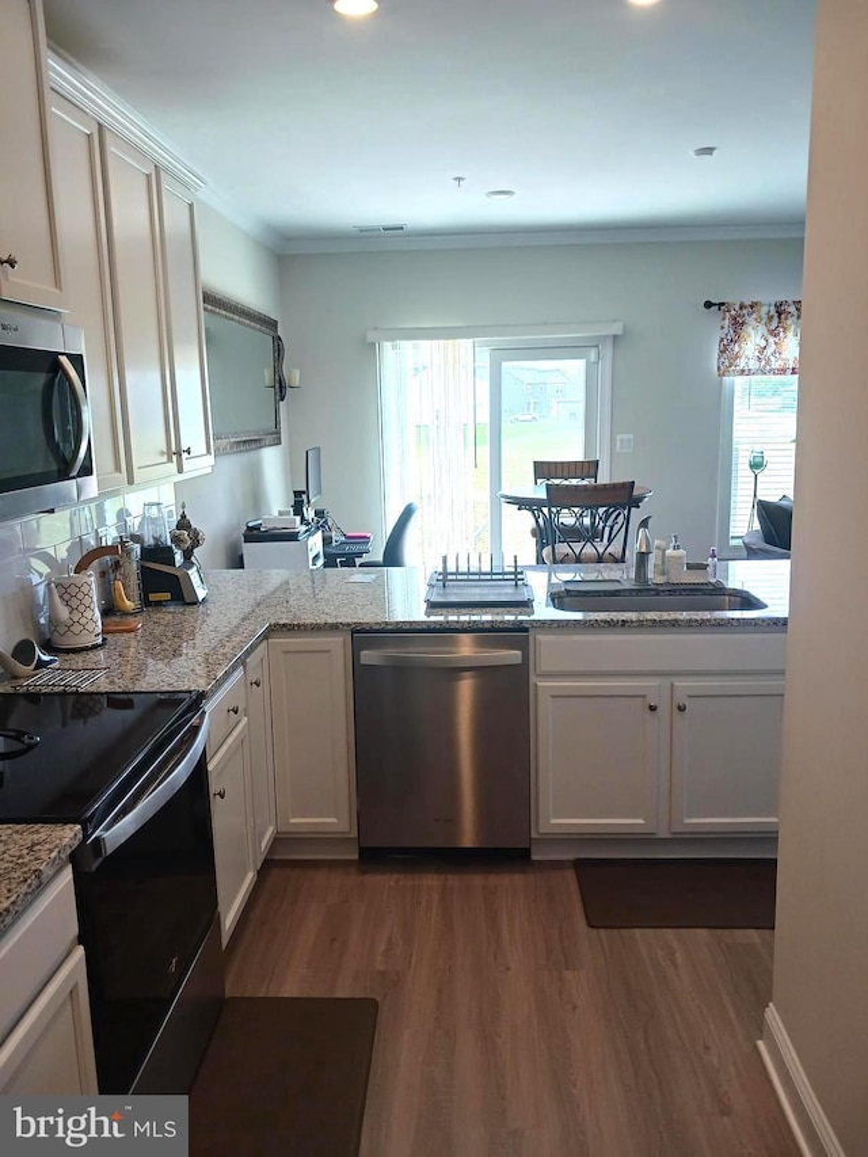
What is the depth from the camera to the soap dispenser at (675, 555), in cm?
310.4
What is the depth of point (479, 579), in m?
3.068
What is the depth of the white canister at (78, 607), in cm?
237.3
